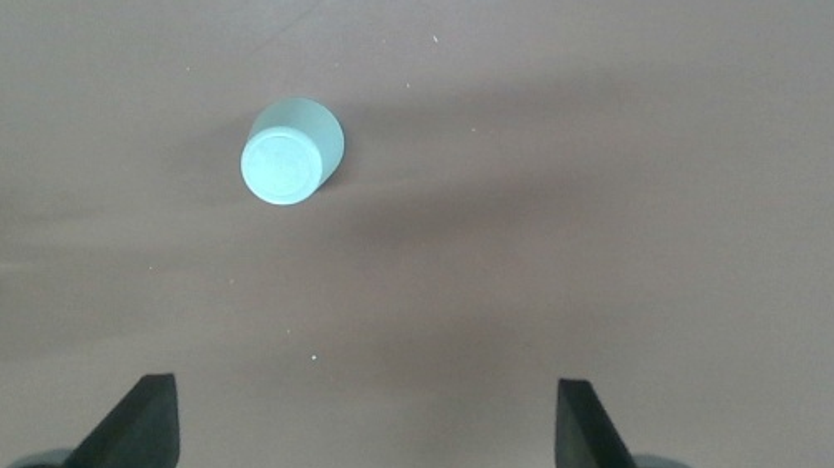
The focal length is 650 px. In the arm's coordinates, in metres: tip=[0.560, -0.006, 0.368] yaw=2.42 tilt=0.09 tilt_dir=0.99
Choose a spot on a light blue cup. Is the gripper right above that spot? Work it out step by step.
Light blue cup: at (296, 148)
Going straight down, the gripper lands at: (392, 140)
Offset right in the image ≈ -0.064 m
Offset up in the image ≈ 0.010 m
Image right, in the arm's axes = (cos(yaw), sin(yaw)) = (cos(2.42), sin(2.42)) = (-0.751, 0.661)
Image up, in the arm's axes = (-sin(yaw), cos(yaw)) = (-0.661, -0.751)
Move = offset right × image right + offset up × image up = -0.064 × (-0.751, 0.661) + 0.010 × (-0.661, -0.751) = (0.041, -0.050) m
New position = tip + move = (0.560, -0.006) + (0.041, -0.050) = (0.601, -0.056) m
Distance to move = √(0.041² + (-0.050)²) = 0.065 m
Lined up (within 0.02 m)? 0.065 ≥ 0.02, so no
